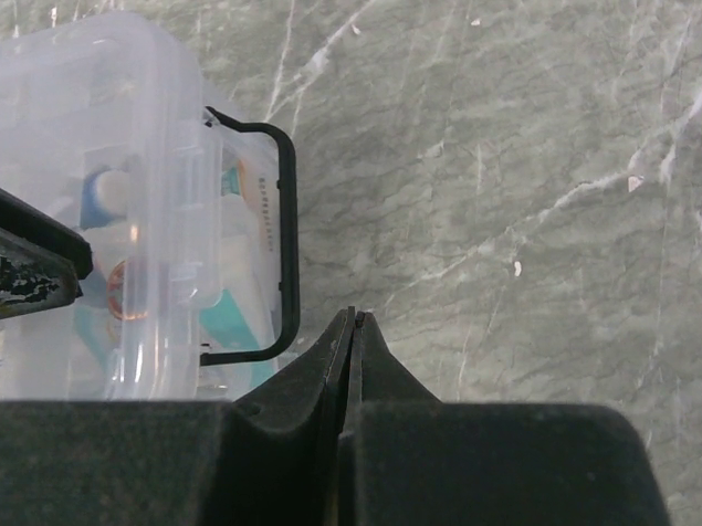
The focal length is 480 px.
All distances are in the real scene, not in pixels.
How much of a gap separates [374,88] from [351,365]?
240mm

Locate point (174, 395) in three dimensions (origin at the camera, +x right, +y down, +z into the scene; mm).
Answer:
(-60, 45, 166)

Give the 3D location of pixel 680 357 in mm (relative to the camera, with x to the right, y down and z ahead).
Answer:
(158, 45, 221)

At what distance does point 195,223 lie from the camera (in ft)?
0.579

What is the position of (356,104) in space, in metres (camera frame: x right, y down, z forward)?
(0.004, -0.100, 0.302)

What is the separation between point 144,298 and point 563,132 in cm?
22.5

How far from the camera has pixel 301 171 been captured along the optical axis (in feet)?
1.001

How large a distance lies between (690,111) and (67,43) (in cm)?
29.6

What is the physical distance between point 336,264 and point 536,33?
0.587 feet

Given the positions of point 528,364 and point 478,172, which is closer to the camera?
point 528,364

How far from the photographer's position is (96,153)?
7.35 inches

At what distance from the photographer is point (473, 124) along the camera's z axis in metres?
0.275

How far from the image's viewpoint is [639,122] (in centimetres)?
24.6

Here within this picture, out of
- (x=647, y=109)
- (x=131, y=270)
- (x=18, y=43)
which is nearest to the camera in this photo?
(x=131, y=270)

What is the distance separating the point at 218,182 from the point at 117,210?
37 mm

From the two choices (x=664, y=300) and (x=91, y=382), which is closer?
(x=91, y=382)

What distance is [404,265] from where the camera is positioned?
0.895 ft

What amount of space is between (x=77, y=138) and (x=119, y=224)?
0.042 meters

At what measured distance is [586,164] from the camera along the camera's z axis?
25.1 cm

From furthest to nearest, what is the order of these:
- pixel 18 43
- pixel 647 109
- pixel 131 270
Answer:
1. pixel 647 109
2. pixel 18 43
3. pixel 131 270

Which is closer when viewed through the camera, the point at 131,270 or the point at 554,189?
the point at 131,270

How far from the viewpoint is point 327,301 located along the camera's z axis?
28.3 centimetres

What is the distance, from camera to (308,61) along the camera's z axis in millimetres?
319
